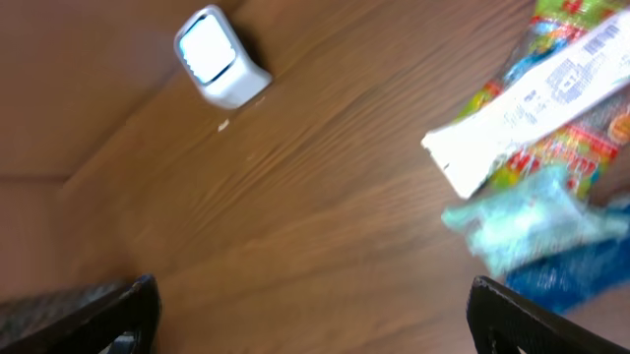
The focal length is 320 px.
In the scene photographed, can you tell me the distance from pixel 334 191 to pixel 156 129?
1.442 ft

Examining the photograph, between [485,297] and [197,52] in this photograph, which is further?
[197,52]

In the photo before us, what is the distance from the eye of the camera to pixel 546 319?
2.60 inches

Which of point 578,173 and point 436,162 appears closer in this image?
point 578,173

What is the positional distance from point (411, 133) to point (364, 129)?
0.06 meters

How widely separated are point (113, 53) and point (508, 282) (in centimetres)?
69.4

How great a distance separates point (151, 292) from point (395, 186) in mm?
336

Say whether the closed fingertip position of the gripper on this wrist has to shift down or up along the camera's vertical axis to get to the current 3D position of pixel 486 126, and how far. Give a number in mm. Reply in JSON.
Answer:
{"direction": "up", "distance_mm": 81}

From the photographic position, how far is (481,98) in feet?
1.06

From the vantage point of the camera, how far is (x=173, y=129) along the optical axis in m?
0.63

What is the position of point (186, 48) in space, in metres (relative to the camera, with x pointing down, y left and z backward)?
(-0.193, 0.190, -0.482)

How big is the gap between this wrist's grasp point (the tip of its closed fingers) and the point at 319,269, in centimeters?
37.2

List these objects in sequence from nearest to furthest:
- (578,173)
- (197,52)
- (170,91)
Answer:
(578,173)
(197,52)
(170,91)

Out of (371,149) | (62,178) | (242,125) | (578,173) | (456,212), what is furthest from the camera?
(62,178)

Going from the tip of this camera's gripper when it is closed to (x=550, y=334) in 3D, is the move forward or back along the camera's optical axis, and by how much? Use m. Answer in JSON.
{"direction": "back", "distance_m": 0.032}

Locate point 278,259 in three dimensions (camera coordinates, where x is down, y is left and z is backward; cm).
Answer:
(12.9, 5.2, -49.3)

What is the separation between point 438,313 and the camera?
14.41 inches

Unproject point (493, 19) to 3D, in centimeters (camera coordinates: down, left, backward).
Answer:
(-16.5, -19.1, -33.3)

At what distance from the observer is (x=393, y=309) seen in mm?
395

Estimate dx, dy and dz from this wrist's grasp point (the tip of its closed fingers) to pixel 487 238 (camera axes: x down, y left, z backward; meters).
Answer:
(0.027, -0.173, -0.218)

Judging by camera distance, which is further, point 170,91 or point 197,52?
point 170,91

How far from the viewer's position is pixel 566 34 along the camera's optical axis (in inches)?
11.17

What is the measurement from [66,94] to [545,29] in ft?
2.57

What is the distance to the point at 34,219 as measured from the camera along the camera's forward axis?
0.92 meters

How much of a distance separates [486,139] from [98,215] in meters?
0.89

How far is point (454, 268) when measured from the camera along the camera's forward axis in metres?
0.36

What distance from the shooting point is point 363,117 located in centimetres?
41.4
